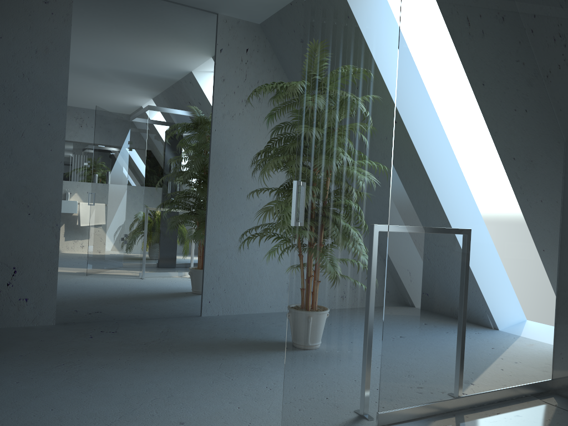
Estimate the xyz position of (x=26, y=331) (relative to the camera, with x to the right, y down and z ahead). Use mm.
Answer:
(-1730, 795, 3303)

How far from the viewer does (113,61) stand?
3676 mm

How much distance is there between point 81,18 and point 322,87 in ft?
8.85

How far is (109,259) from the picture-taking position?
3.70 metres

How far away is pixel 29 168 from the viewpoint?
3.41 m

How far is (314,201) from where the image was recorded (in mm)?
1630

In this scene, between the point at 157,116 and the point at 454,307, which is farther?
the point at 157,116

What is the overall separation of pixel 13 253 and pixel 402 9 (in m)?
3.04

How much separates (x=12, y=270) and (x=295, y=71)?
2.68 meters

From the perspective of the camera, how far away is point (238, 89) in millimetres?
4158

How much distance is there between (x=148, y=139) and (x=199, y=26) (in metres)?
1.03

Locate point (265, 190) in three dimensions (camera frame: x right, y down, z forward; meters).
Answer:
(-0.12, -0.14, 3.16)

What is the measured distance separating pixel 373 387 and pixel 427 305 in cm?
31

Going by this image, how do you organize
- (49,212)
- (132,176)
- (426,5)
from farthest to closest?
(132,176)
(49,212)
(426,5)

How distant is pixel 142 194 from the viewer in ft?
12.5

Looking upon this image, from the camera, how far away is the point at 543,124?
1341 mm

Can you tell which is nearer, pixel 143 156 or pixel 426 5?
pixel 426 5

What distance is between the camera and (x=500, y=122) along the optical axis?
139 centimetres

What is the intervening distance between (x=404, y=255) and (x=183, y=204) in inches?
108

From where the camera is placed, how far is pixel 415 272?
4.86 feet

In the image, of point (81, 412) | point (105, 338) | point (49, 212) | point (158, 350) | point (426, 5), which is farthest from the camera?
point (49, 212)

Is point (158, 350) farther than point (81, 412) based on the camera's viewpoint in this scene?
Yes

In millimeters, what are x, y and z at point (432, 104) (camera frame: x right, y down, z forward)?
(444, -326, 1471)
